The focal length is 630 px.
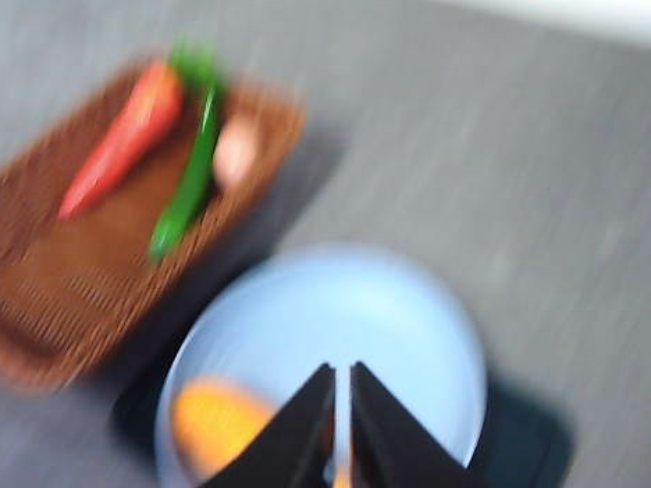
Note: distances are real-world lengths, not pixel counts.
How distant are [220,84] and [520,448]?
38.1 cm

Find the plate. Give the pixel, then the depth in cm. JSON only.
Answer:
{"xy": [342, 316], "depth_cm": 45.8}

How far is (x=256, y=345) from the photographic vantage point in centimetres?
44.7

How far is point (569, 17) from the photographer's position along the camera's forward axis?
685mm

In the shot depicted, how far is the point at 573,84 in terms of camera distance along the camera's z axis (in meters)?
0.619

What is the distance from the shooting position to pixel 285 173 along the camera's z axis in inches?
22.65

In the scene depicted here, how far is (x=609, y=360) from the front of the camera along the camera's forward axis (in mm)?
421

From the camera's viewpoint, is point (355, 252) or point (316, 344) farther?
point (355, 252)

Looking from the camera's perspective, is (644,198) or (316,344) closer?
(316,344)

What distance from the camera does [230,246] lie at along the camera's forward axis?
520 mm

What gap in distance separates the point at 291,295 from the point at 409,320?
3.50 inches

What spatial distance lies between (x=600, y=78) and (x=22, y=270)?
1.843ft

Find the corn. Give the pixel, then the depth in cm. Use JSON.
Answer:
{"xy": [217, 423], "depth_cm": 37.3}

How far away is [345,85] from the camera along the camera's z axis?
0.655 metres

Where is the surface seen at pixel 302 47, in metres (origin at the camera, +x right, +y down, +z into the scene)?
(-0.026, -0.222, 0.706)

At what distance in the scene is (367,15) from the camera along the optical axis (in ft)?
2.412

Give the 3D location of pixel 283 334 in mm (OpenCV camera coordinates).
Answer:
(-30, 65, 453)

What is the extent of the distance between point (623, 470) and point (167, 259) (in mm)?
318

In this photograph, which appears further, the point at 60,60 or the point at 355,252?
the point at 60,60
